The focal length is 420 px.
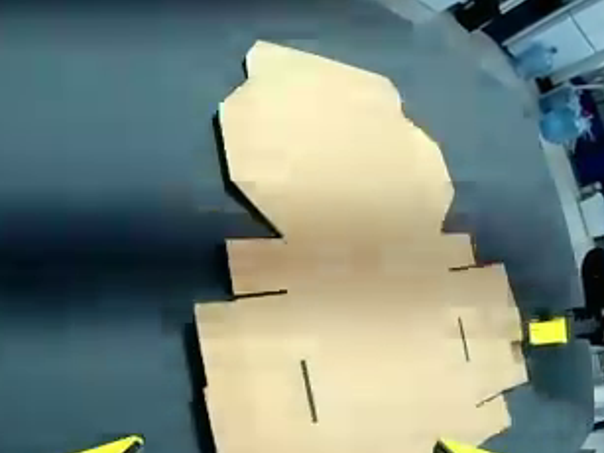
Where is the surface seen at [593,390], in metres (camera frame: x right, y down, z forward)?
(0.547, 0.277, 0.587)

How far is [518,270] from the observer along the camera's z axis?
0.496m

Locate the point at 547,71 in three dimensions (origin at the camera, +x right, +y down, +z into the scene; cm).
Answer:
(241.9, -164.5, 343.6)

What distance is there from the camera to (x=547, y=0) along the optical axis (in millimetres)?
2921

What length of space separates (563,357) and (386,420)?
1.370 ft

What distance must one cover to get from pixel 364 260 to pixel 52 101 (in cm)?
26.1

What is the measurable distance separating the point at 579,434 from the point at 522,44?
12.716 feet

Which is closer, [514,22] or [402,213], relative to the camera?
[402,213]

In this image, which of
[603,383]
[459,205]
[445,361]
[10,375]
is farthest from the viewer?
[603,383]

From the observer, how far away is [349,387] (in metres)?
0.282

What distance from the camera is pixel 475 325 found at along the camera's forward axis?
1.294 feet

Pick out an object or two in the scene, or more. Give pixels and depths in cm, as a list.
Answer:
- box [357, 288]: 31.6 cm

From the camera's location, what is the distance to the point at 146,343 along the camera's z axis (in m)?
0.216

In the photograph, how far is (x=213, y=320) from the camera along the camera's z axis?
0.242 metres

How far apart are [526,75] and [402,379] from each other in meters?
4.125

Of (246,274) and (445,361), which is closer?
(246,274)

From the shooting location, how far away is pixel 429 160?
17.35 inches

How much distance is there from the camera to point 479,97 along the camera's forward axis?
23.99 inches
